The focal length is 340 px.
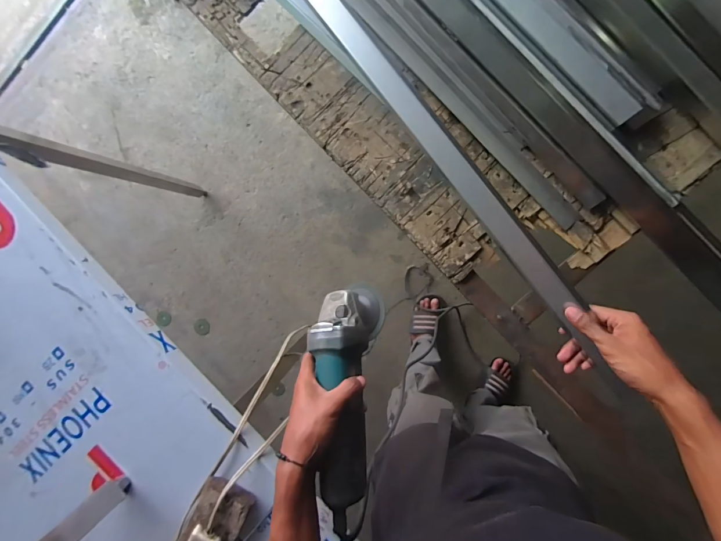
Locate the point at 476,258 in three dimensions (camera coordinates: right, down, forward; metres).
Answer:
(0.175, -0.019, 0.508)

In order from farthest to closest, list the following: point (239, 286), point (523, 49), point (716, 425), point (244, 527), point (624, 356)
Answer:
1. point (239, 286)
2. point (244, 527)
3. point (523, 49)
4. point (624, 356)
5. point (716, 425)

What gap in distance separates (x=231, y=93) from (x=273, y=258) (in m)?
0.652

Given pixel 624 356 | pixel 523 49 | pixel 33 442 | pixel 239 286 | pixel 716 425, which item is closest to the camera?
pixel 716 425

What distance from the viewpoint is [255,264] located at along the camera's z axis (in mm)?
1370

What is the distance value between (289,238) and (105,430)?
88.6 centimetres

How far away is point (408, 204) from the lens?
513 millimetres

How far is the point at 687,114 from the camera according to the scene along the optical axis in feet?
1.498

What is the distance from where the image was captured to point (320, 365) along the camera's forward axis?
0.451 meters

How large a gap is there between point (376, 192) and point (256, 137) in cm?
101.3

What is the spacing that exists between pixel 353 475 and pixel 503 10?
24.83 inches

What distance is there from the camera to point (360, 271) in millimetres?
1334

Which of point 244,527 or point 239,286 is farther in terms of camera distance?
point 239,286

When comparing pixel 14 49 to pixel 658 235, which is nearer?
pixel 658 235

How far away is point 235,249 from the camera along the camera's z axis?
4.570 ft

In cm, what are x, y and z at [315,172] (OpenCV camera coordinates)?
(-17.4, -37.8, 130.3)

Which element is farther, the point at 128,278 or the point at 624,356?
the point at 128,278

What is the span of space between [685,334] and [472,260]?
3.203ft

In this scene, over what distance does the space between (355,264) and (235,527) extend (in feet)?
3.080

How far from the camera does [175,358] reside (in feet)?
1.778

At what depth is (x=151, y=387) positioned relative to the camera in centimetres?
54.1

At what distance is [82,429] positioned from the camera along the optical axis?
1.845 feet

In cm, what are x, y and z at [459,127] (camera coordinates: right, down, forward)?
(14.6, -21.2, 49.9)
